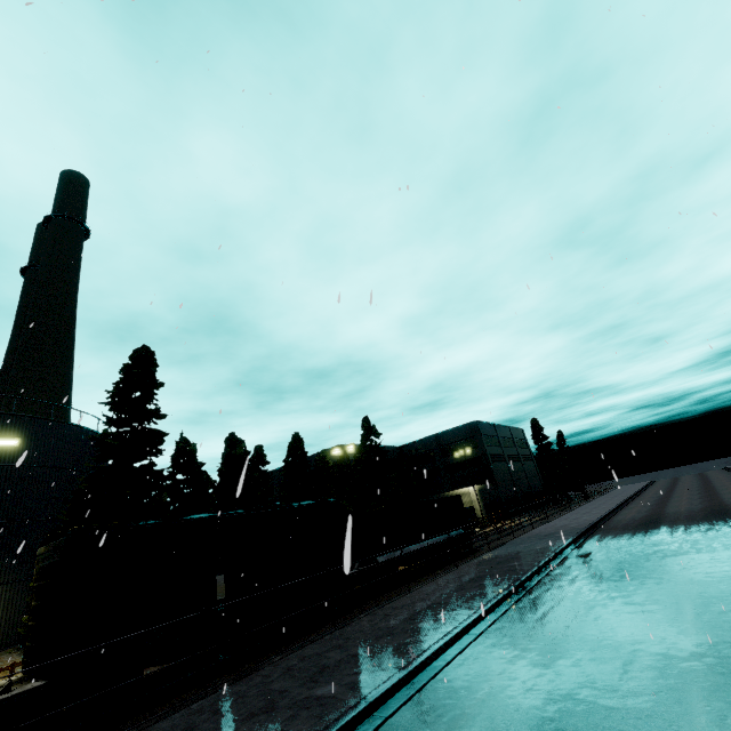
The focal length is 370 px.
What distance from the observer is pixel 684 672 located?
715 centimetres

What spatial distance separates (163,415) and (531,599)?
23.9 m

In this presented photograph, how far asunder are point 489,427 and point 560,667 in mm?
58359

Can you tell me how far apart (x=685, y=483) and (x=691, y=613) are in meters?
56.9

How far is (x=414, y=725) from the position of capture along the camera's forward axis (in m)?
7.27

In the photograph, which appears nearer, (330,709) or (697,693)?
(697,693)

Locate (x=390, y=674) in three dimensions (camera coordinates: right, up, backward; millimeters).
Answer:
(617, -7766, -9188)

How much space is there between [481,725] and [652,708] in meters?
2.94

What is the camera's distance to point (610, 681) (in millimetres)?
7371

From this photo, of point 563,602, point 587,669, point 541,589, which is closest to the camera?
point 587,669

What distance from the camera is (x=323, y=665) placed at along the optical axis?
1077cm

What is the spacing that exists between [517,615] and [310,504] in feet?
31.1

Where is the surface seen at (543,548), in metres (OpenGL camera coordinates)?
(10.93, -11.29, -22.50)

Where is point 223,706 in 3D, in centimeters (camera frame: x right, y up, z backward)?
(-365, -875, -938)

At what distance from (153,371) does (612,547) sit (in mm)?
29916

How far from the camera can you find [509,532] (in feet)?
109

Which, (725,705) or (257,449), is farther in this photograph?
(257,449)

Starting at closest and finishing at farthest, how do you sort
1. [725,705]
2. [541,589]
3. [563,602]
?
[725,705] → [563,602] → [541,589]

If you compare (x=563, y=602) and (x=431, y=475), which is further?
(x=431, y=475)

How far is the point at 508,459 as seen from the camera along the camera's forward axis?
65.0 meters

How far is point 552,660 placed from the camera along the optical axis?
8734 mm

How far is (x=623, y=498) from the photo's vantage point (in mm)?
46031

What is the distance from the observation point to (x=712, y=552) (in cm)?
1503
